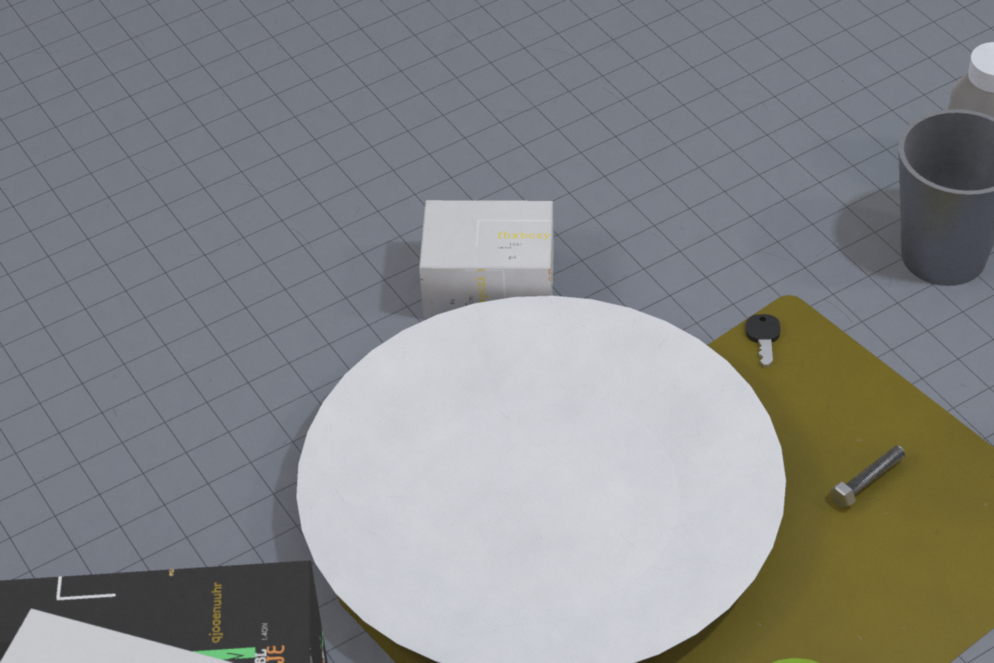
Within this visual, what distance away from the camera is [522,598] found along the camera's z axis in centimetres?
108.1

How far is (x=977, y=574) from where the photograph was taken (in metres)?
1.087

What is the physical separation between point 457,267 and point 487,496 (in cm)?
14.1

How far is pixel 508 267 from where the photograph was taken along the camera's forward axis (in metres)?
1.189

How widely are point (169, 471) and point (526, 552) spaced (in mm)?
205

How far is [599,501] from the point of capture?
112.3 cm

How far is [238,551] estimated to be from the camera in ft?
3.653

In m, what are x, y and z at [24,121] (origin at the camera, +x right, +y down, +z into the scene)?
(-0.304, -0.135, 1.353)

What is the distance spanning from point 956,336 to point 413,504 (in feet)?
1.078

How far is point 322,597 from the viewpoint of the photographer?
1.091 metres

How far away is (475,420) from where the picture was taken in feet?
3.818

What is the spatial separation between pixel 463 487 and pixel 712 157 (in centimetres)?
30.3

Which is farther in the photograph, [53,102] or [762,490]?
[53,102]

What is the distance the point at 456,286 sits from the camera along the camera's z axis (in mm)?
1201

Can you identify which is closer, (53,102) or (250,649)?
(250,649)

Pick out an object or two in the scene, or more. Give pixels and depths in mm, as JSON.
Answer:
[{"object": "cup", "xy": [941, 215], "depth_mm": 1178}, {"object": "box", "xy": [484, 252], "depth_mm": 1197}]

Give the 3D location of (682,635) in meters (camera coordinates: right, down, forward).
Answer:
(0.092, 0.150, 1.040)

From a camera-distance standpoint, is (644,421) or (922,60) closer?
(644,421)
